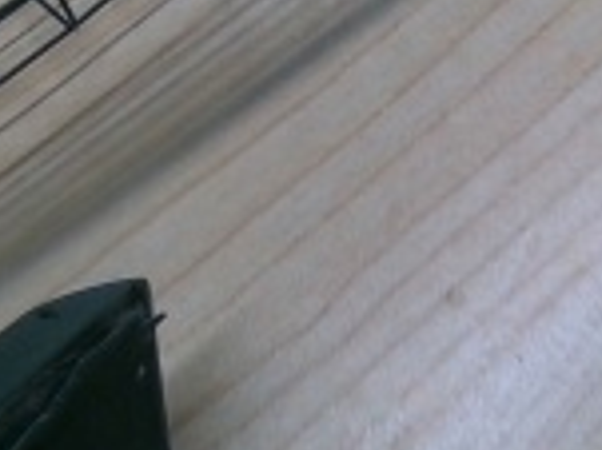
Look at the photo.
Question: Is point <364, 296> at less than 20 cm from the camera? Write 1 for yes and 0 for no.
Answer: 1

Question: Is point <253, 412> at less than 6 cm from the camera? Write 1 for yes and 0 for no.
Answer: 0

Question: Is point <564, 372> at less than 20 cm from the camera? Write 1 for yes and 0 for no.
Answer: 1

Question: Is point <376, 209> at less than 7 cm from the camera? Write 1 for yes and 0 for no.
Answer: 0

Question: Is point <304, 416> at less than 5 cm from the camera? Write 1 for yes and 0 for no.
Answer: 0

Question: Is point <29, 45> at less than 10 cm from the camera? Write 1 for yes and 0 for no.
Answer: 0

